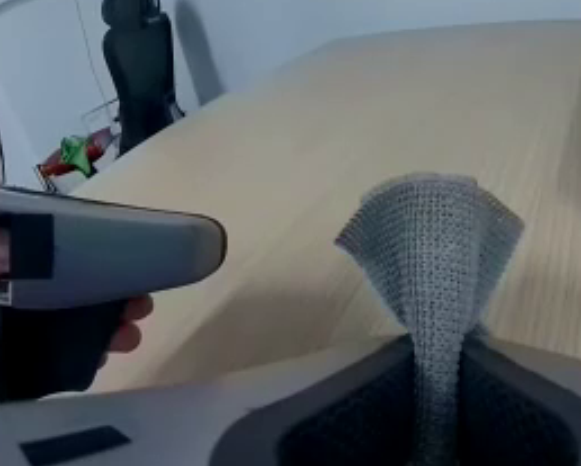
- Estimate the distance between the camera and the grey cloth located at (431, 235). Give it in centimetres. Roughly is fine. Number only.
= 10
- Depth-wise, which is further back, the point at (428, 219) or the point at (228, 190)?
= point at (228, 190)
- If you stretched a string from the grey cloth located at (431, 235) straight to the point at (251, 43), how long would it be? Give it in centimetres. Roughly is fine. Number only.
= 132
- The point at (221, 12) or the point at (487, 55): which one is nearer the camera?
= point at (487, 55)
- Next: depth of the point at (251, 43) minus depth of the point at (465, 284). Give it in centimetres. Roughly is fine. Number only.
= 111
